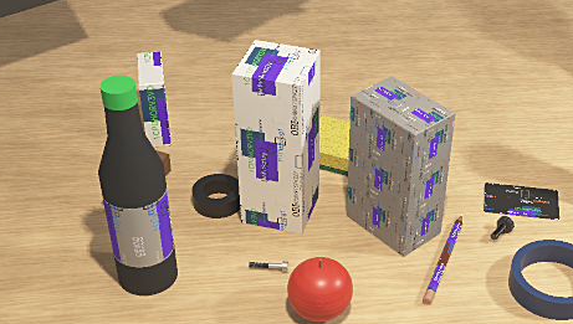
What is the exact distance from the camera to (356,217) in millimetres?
1013

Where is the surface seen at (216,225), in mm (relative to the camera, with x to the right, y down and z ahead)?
(-76, 70, 1019)

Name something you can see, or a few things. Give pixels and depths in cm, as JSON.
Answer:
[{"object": "pencil", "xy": [443, 261], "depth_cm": 95.3}, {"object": "box", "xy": [277, 134], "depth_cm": 93.2}]

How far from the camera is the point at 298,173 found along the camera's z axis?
95.3 centimetres

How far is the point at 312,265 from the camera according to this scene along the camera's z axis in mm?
882

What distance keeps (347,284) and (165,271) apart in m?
0.185

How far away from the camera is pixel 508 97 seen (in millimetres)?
1214

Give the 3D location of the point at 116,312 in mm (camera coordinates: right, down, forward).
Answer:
(-167, 148, 919)

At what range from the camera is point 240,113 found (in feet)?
3.052

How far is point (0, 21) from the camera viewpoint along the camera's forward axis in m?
1.380

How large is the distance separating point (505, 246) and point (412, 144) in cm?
18.8

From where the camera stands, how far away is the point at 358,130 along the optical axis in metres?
0.943

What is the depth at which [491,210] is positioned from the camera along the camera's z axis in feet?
3.378
